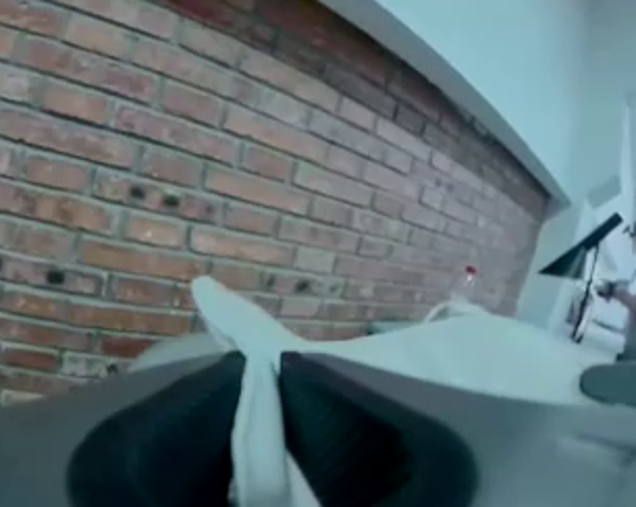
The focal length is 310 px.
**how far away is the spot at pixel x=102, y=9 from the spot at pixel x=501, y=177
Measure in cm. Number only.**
137.6

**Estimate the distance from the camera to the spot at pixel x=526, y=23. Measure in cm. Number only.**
82.0

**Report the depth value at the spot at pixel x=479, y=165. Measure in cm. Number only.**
104.7

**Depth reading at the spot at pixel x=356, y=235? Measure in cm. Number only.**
78.8

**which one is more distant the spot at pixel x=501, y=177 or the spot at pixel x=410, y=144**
spot at pixel x=501, y=177

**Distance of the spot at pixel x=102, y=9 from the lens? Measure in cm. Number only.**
32.6

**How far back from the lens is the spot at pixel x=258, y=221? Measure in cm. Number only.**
61.9

